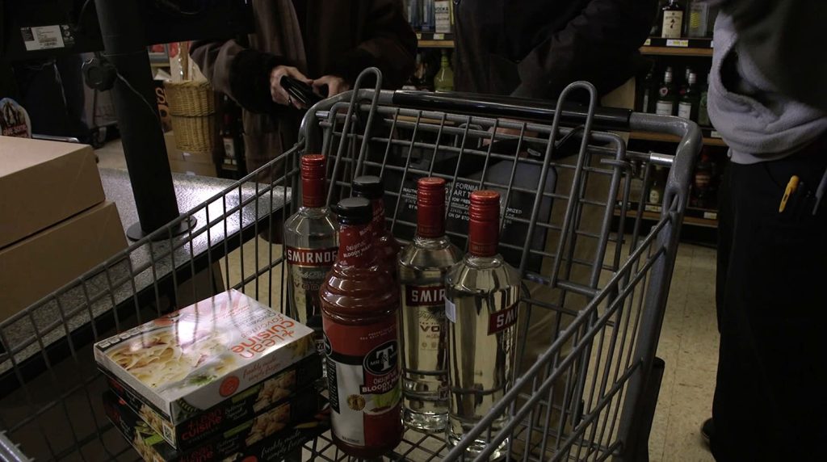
how wide would u say the red bottle cap at pixel [484, 223] is
Tell me briefly. Answer: Roughly 1.3 in.
What's the physical length of the bloody mary mix bottle at pixel [362, 339]? Tell me briefly. Answer: Best guess, 11.7 in.
Across, is the bloody mary mix bottle at pixel [362, 339] bigger than 2.5 in? True or false? Answer: True
Need to know the nearer one: the frozen meal box at pixel [203, 353] or the wicker basket at pixel [192, 115]. Tell me briefly. Answer: Should be the frozen meal box.
